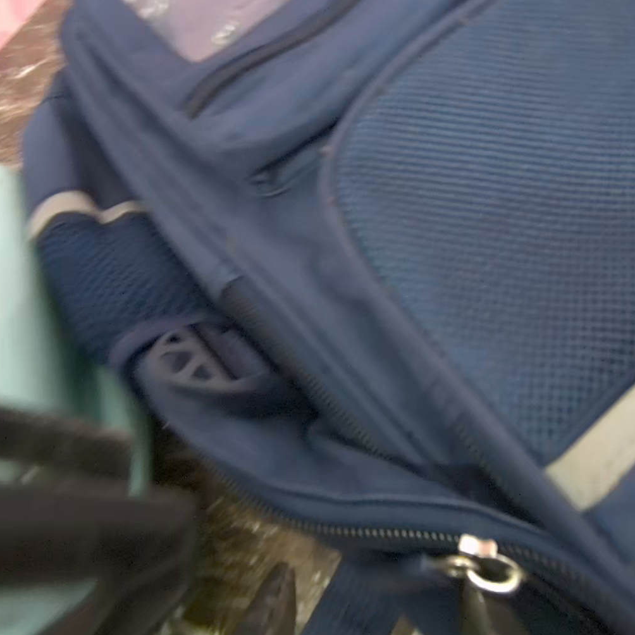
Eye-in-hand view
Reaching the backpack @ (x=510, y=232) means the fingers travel 3 cm to the right, 6 cm up and 4 cm forward.
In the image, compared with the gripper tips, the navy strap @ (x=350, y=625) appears lower.
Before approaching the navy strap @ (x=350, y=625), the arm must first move 1 cm to the left and 5 cm down.
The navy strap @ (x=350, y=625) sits 13 cm from the camera.
